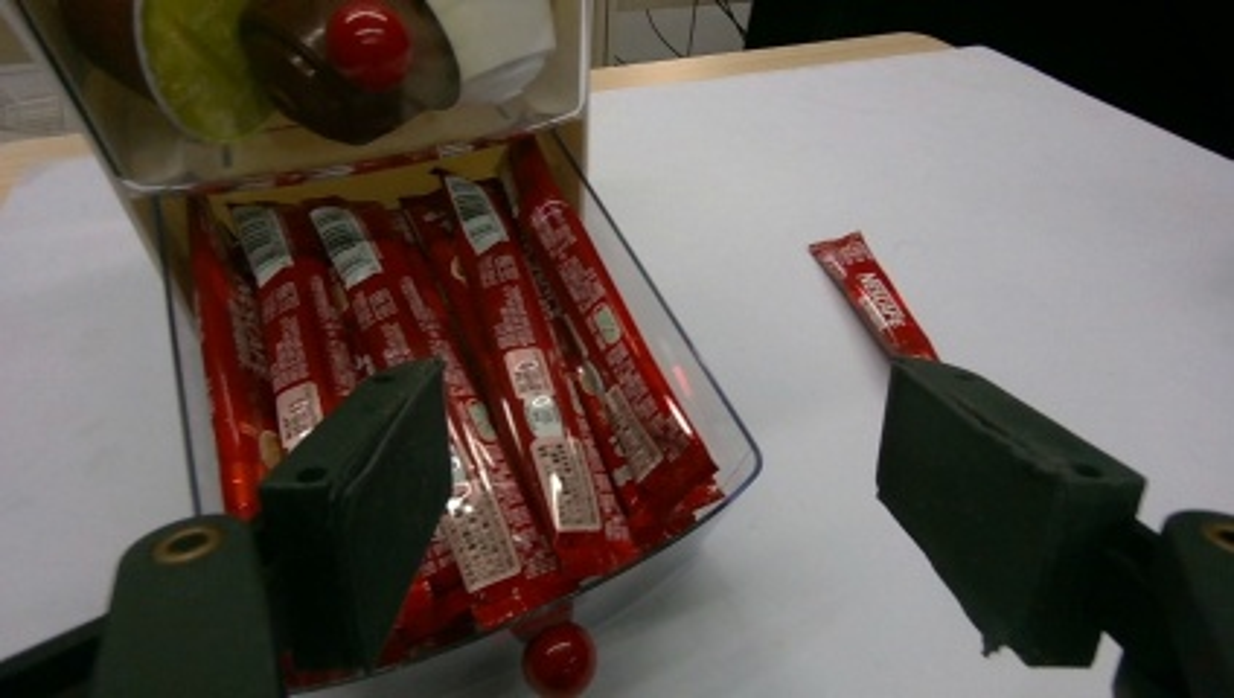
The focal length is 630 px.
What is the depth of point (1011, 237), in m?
0.34
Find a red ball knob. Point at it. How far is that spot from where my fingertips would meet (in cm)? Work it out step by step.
Where the fingertips would meet: pixel (671, 391), depth: about 11.4 cm
Red ball knob: pixel (560, 652), depth: about 14.5 cm
Ahead = object depth - fingertip depth = 14.5 - 11.4 = 3.1 cm
Right of the fingertips: about -2.3 cm
Down from the fingertips: about 6.3 cm
Straight-line distance = sqrt(ahead^2 + right^2 + down^2) = sqrt(3.1^2 + (-2.3)^2 + 6.3^2) = 7.4 cm
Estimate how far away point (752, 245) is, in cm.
32.1
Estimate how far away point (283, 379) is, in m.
0.17
